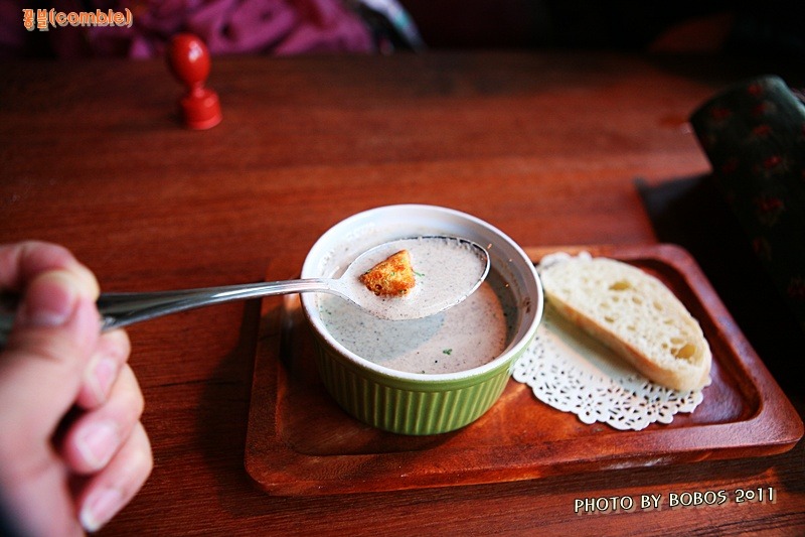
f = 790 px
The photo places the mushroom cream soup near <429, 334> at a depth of 13 inches.
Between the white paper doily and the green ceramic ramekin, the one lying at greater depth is the white paper doily.
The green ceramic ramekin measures 4 inches across.
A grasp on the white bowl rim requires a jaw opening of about 4 inches.
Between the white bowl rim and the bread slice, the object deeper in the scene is the bread slice.
